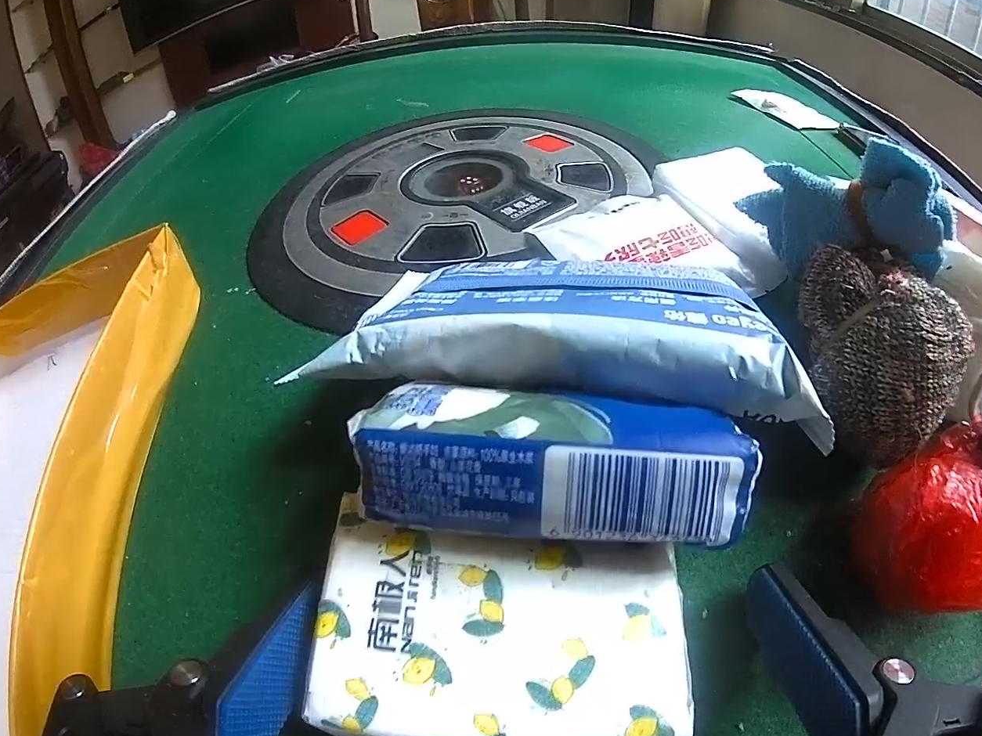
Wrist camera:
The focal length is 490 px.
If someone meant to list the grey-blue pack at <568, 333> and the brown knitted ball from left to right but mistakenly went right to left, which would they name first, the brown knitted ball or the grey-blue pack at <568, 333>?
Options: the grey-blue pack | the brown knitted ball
the brown knitted ball
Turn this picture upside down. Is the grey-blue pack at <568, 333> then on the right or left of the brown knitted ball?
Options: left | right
right
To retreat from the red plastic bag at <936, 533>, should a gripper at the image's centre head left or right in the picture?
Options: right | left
left
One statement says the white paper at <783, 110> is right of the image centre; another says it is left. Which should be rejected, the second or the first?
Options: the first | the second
the second
